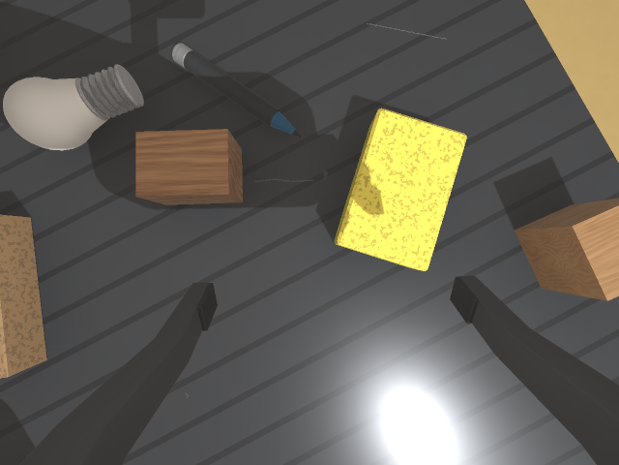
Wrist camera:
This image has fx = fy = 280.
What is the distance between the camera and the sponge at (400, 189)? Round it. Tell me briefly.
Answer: Its depth is about 17 centimeters.
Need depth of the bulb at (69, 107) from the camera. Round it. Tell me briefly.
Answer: Estimated at 17 centimeters.
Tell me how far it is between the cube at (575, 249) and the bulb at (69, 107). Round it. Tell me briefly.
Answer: 30 centimeters
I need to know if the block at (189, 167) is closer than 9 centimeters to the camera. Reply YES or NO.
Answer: NO
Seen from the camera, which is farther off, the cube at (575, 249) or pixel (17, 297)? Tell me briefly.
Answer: My answer is pixel (17, 297).
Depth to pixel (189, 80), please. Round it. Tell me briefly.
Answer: It's 20 centimeters away.
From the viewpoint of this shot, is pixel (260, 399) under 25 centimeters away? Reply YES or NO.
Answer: YES
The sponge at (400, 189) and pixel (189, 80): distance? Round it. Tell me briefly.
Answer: Around 17 centimeters.
